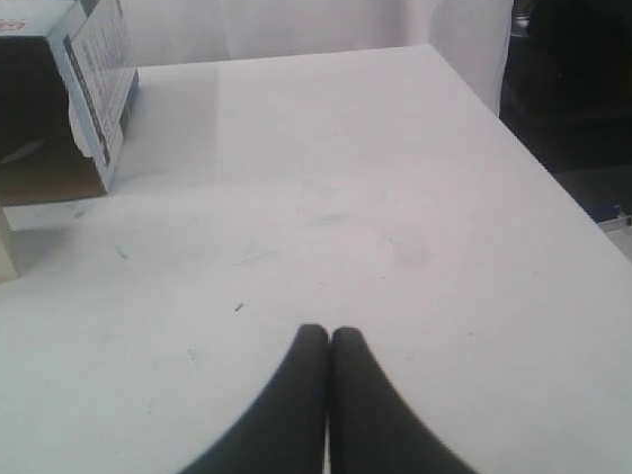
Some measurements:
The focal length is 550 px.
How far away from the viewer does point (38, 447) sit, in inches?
11.2 in
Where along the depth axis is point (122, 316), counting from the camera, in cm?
35.4 cm
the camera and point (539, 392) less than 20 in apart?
yes
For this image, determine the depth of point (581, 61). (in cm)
169.0 cm
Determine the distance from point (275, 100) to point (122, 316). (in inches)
13.4 in
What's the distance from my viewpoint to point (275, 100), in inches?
24.3 in
